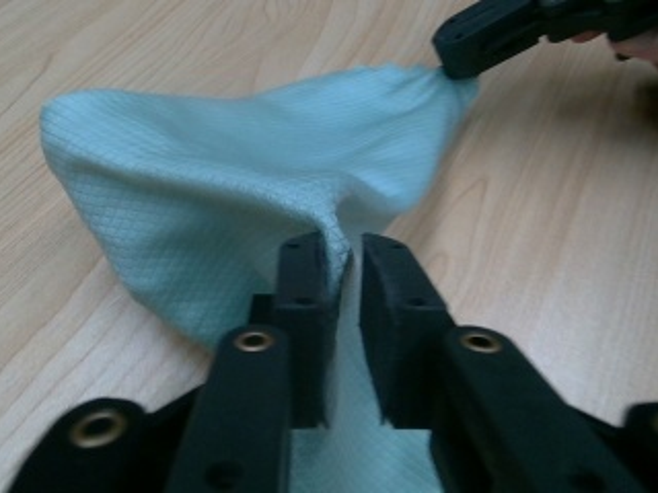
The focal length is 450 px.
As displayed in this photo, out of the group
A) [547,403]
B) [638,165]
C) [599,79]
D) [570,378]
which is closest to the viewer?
[547,403]

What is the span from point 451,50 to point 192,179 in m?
0.149

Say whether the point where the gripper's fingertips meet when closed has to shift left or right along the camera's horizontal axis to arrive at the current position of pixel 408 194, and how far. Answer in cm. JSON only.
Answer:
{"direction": "right", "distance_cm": 2.8}

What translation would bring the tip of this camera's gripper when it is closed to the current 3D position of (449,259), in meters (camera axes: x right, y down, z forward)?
(0.049, -0.002, 0.076)

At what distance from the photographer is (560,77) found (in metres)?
0.259

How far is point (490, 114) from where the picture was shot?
23.8 cm

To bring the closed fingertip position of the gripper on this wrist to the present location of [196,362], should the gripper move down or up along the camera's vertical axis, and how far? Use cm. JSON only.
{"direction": "down", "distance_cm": 3.4}

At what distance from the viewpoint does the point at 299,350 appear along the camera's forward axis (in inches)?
2.99

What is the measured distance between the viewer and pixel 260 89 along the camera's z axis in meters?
0.231

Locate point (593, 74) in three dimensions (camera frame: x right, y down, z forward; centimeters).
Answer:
(14.9, -9.8, 26.3)

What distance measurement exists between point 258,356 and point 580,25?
7.77 inches

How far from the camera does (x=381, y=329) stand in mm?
83

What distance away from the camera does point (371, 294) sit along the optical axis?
91 mm

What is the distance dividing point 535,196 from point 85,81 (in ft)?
0.756

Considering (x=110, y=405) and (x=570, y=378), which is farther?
(x=570, y=378)

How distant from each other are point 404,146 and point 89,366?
0.476 ft

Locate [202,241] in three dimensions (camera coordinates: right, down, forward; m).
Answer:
(-0.035, -0.001, 0.121)

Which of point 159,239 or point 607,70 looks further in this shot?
point 607,70

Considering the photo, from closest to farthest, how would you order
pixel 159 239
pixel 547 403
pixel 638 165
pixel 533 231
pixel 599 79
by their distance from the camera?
pixel 547 403
pixel 159 239
pixel 533 231
pixel 638 165
pixel 599 79

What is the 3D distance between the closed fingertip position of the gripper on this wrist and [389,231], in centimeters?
8.5

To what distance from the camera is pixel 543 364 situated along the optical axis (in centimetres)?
17.2

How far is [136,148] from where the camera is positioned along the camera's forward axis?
10.9cm

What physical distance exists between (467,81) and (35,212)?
0.205 meters

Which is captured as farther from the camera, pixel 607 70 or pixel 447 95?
pixel 607 70

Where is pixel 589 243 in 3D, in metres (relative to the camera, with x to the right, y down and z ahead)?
(0.113, -0.001, 0.202)

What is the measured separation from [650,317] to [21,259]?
9.95 inches

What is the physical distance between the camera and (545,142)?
232mm
